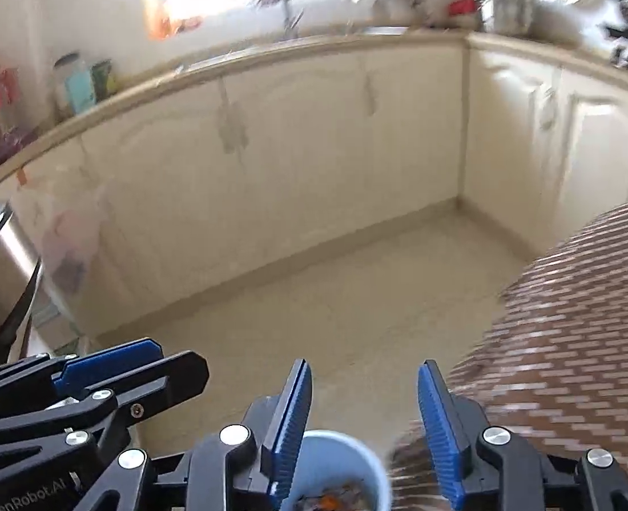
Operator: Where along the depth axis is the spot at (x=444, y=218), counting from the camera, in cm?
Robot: ~144.2 centimeters.
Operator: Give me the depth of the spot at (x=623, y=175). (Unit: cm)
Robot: ~64.9 centimeters.
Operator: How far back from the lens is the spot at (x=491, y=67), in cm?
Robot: ~97.3 centimeters.
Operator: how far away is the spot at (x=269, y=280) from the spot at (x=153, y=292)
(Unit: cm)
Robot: ~42.9 centimeters.
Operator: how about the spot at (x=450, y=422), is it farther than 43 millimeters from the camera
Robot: Yes.
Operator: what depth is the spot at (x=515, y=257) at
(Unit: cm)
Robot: ~118.9 centimeters.
